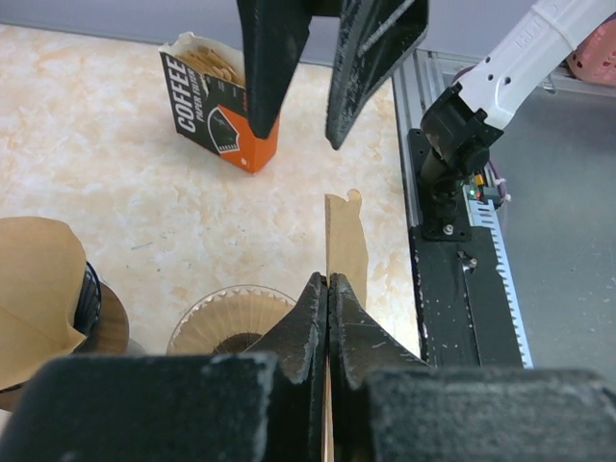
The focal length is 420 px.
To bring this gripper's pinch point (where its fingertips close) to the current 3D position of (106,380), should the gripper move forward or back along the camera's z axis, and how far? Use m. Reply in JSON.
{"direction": "back", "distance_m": 0.116}

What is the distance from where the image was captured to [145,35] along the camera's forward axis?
70.7 centimetres

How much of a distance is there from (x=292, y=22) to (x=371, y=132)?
47.1cm

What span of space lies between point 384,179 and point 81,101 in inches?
17.74

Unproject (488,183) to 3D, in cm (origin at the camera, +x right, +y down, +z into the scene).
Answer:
(26.9, -7.1, 60.5)

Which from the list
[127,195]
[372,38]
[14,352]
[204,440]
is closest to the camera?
[204,440]

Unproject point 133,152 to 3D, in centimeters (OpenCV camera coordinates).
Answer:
(-23.6, -10.6, 57.3)

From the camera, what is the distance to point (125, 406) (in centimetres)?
3.2

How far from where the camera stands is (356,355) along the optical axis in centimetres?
7.7

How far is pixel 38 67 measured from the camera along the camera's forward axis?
2.084 feet

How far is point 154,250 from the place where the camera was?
1.644ft

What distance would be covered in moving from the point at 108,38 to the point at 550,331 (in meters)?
0.793

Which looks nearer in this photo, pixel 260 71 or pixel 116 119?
pixel 260 71

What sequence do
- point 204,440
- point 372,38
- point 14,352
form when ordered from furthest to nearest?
1. point 14,352
2. point 372,38
3. point 204,440

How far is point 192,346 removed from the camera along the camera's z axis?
30.9cm

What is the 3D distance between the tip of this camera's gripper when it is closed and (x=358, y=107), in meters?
0.076

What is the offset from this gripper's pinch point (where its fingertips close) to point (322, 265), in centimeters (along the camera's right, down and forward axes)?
(1.1, 2.3, 36.8)

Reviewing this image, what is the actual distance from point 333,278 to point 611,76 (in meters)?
0.904

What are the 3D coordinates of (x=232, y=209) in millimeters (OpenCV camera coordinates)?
(-97, -28, 544)

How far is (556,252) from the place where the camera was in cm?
56.2

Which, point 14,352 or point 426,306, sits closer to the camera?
point 14,352

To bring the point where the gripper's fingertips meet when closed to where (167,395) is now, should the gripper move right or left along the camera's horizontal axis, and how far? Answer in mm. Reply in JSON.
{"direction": "left", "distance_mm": 18}

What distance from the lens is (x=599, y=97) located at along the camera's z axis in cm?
76.5

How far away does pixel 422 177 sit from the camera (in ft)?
1.902

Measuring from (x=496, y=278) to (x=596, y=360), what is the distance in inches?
5.89

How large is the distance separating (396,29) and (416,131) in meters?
0.484

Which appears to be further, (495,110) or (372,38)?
(495,110)
